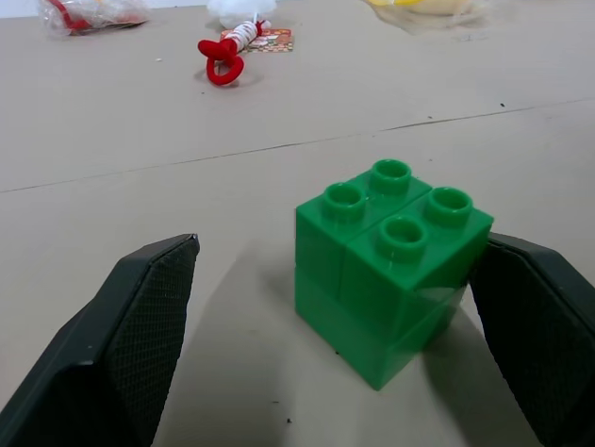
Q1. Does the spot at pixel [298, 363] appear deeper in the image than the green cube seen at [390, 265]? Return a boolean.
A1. True

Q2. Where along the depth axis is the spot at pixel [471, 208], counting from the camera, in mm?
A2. It's 75 millimeters away.

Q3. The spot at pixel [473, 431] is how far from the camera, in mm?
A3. It's about 79 millimeters away.

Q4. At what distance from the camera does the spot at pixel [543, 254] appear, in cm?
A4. It's 7.4 centimeters away.

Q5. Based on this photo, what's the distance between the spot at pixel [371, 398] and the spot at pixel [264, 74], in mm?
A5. About 227 millimeters, straight-line.

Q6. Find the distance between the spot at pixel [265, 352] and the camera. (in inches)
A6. Roughly 3.7 inches from the viewpoint.

